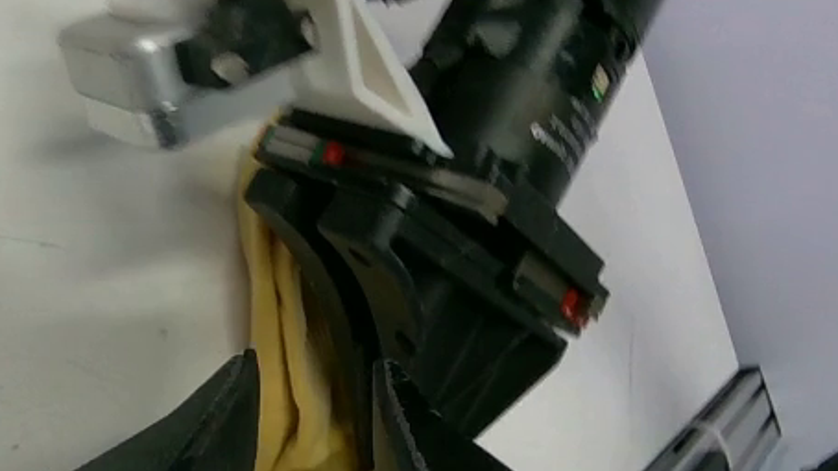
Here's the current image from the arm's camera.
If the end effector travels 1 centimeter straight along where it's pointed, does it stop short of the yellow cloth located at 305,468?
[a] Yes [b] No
[a]

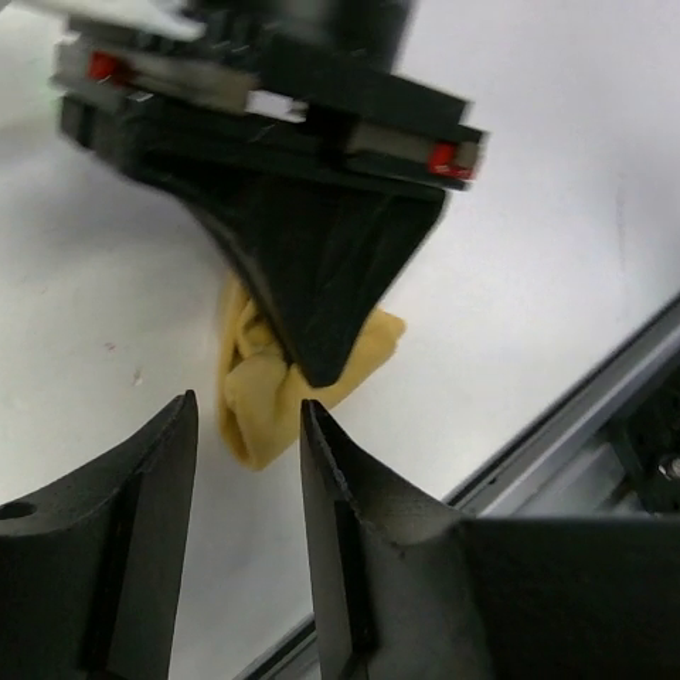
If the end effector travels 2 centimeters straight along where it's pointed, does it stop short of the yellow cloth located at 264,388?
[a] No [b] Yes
[b]

